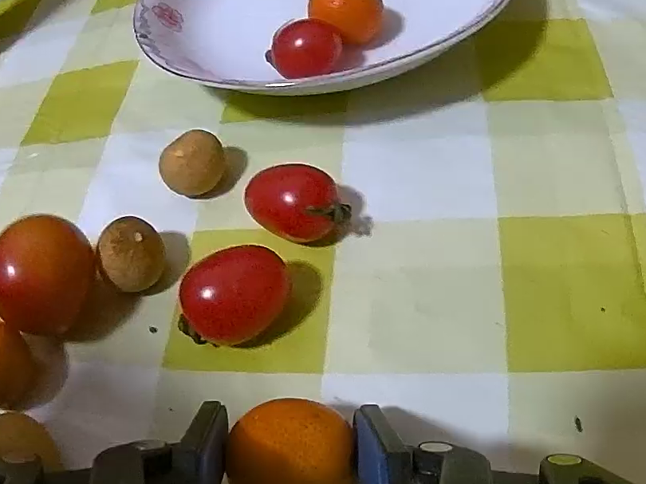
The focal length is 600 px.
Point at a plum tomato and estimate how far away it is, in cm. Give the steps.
Position in the image: (292, 199)
Opposite edges: (271, 167), (319, 239)
Apparent size = √((319 - 271)² + (239 - 167)²) = 87 px
Physical size ≈ 3.0 cm
Depth = focal length · physical size / apparent size = 600 · 3.0 / 87 = 20.7 cm
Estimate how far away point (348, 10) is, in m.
0.226
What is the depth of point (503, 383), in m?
0.165
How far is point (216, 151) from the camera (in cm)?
22.0
